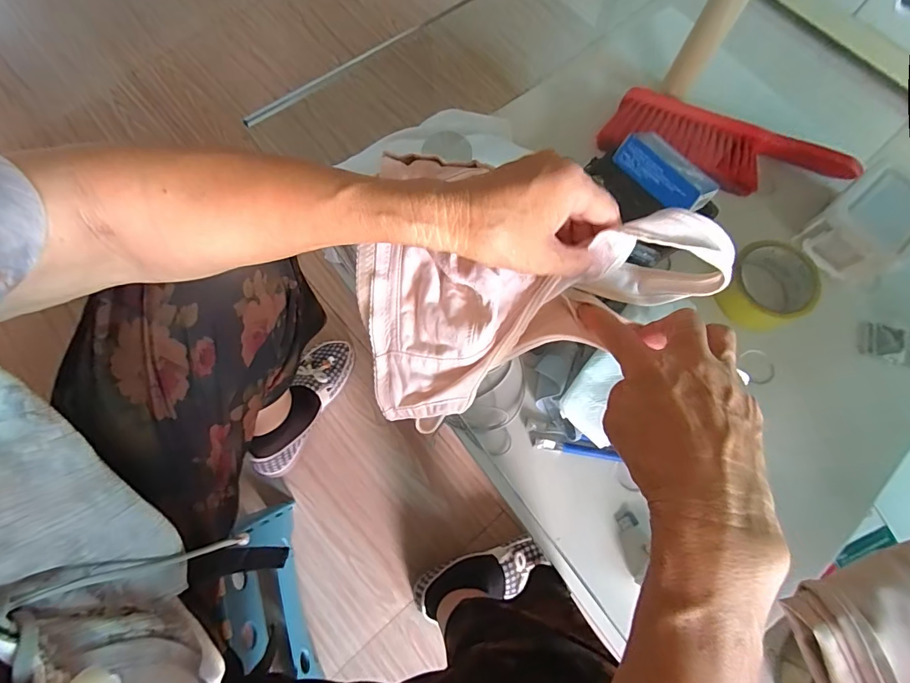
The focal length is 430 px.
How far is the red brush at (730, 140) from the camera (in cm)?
56.1
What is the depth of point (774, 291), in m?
0.48
